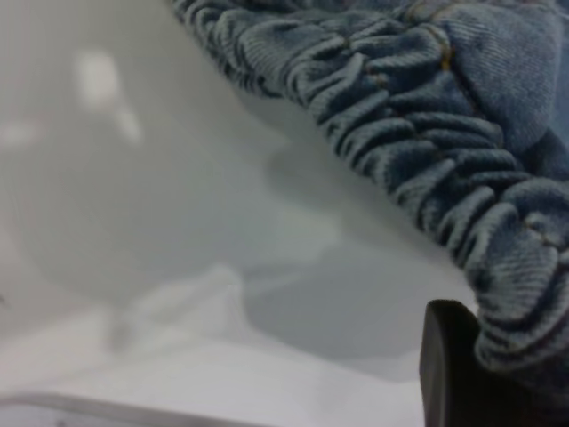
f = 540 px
[request] Figure out the depth difference between the spot at pixel (157, 165) and the closer spot at pixel (528, 369)
(A) 2.3 cm
(B) 5.1 cm
(C) 24.0 cm
(D) 11.0 cm
[reply] (D)
[request] The spot at pixel (220, 327) — depth?
(A) 6.8 cm
(B) 24.9 cm
(C) 16.1 cm
(D) 10.5 cm
[reply] (B)
[request] So how far away from us is the spot at pixel (238, 227) in this picture?
(A) 52.6 cm
(B) 23.9 cm
(C) 78.0 cm
(D) 35.4 cm
[reply] (B)
[request] Looking at this photo, what's the depth of the spot at pixel (168, 294)?
(A) 36.9 cm
(B) 93.2 cm
(C) 58.6 cm
(D) 23.2 cm
[reply] (D)
[request] Depth to the spot at pixel (471, 367), please.
(A) 9.6 cm
(B) 4.9 cm
[reply] (A)
[request] Please verify whether the lens is less than 50 cm from the spot at pixel (130, 401).
(A) No
(B) Yes
[reply] (B)
[request] If you stretched a string from the spot at pixel (471, 367) straight to the spot at pixel (238, 227), how long would it be?
(A) 8.2 cm
(B) 15.4 cm
[reply] (B)
